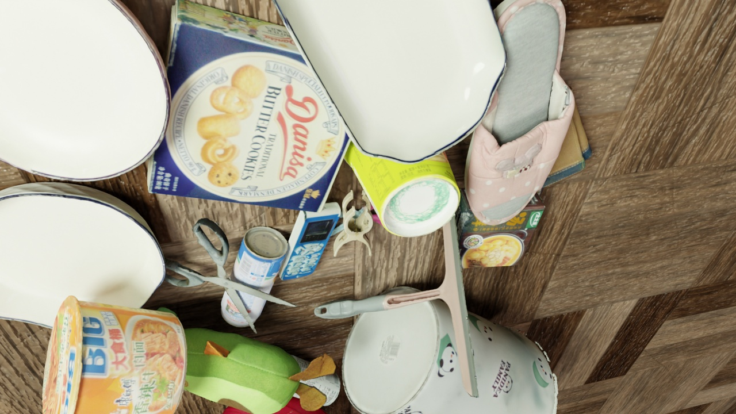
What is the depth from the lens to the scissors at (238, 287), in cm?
61.5
